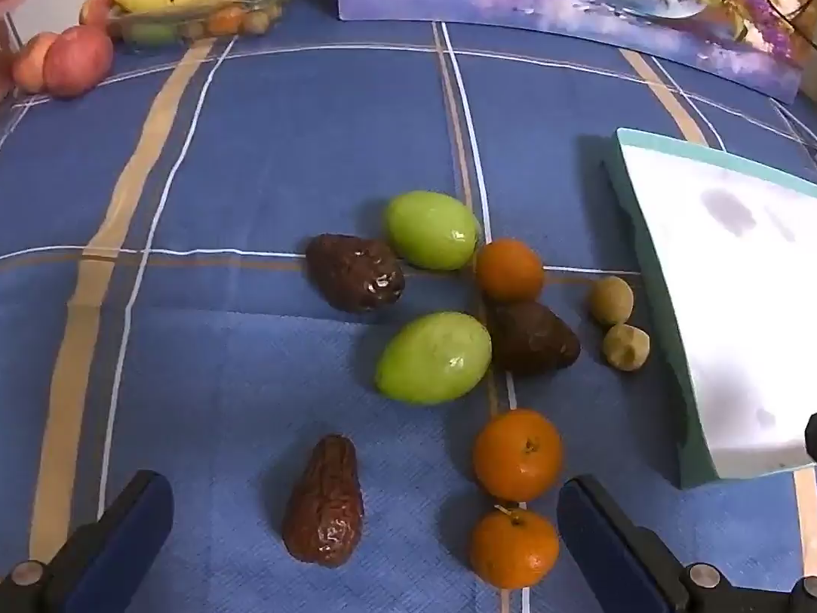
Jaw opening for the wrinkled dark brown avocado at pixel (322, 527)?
The true width of the wrinkled dark brown avocado at pixel (322, 527) is 2.8 cm.

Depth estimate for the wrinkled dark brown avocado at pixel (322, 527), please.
The wrinkled dark brown avocado at pixel (322, 527) lies at roughly 16.3 cm from the camera.

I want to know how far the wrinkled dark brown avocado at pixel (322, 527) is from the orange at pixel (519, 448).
A string stretched from the wrinkled dark brown avocado at pixel (322, 527) to the orange at pixel (519, 448) would measure 8.2 cm.

